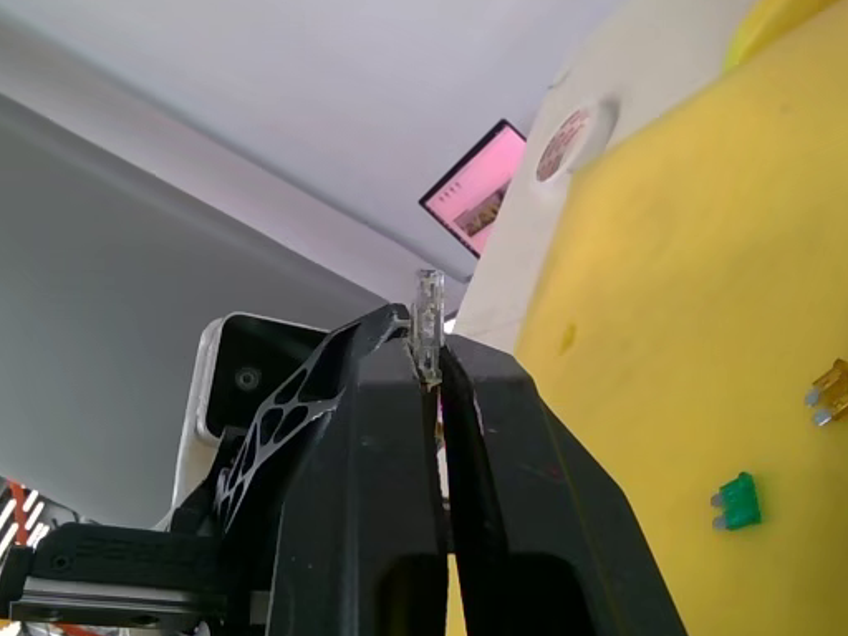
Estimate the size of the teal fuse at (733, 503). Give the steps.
Real size ≈ 1.7 cm
Opposite edges: (729, 482), (739, 527)
Size in pixels = √((739 − 729)² + (527 − 482)²) = 46 px
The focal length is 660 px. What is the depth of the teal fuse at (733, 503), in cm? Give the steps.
Distance = focal length × real size / size in pixels = 660 × 1.7 / 46 = 24.4 cm
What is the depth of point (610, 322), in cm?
39.9
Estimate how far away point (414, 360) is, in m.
0.090
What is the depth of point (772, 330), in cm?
27.2
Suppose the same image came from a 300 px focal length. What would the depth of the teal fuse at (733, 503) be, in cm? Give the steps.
Distance = focal length × real size / size in pixels = 300 × 1.7 / 46 = 11.1 cm
